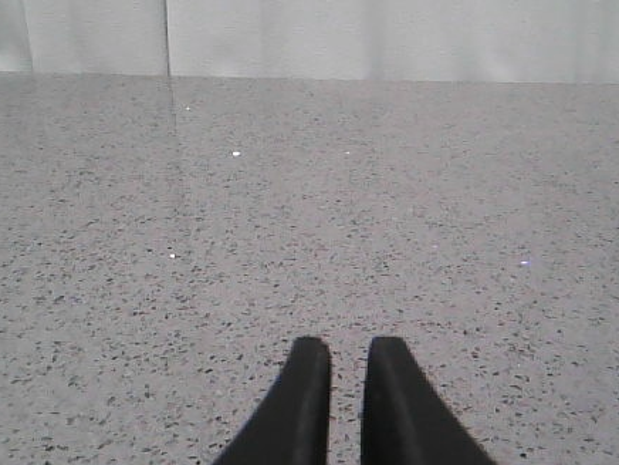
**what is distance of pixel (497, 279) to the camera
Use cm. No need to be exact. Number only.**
31

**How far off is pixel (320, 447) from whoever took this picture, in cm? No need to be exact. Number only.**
8

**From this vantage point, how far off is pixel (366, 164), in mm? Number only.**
437

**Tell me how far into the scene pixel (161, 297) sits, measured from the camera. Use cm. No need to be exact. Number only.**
30

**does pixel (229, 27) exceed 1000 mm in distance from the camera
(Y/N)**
N.

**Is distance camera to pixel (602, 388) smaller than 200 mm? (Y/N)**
N.

